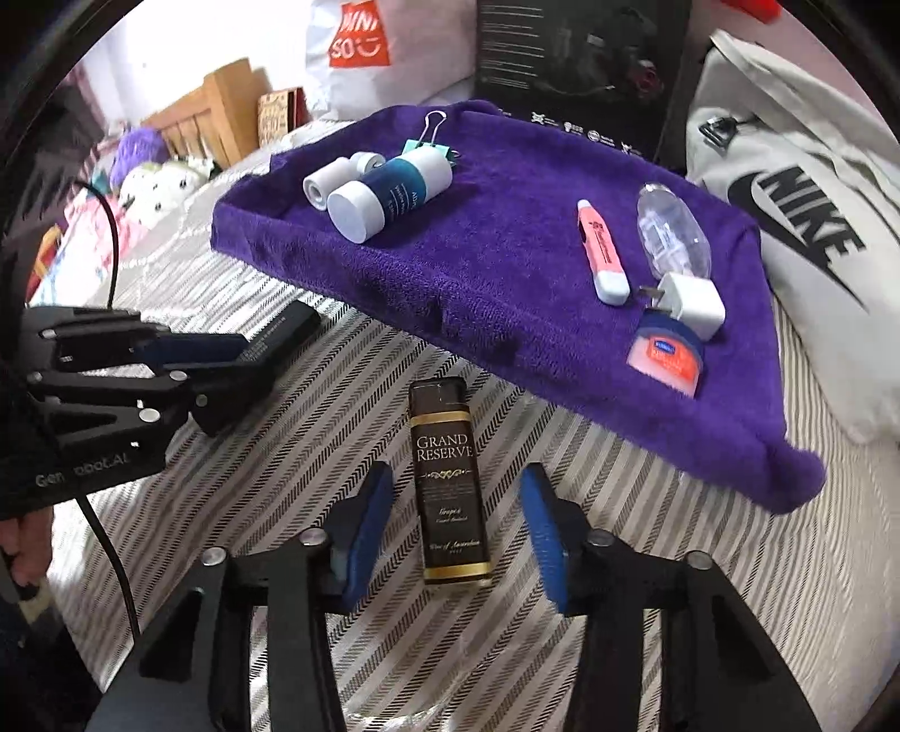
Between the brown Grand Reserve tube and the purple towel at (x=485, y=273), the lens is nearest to the brown Grand Reserve tube.
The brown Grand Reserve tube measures 2 cm across.
